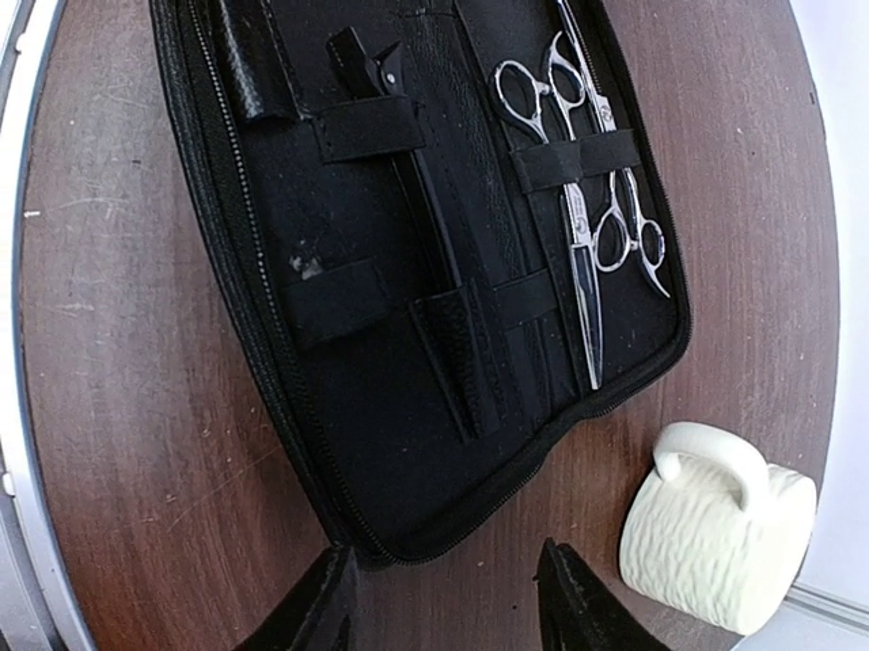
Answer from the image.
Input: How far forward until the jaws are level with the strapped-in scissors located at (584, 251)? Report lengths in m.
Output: Approx. 0.120 metres
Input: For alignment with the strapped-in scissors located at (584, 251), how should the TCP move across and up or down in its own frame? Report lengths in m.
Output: 0.058 metres right; 0.040 metres up
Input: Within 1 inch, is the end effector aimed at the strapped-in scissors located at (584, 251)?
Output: No
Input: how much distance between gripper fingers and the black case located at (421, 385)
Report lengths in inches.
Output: Approx. 2.8 inches
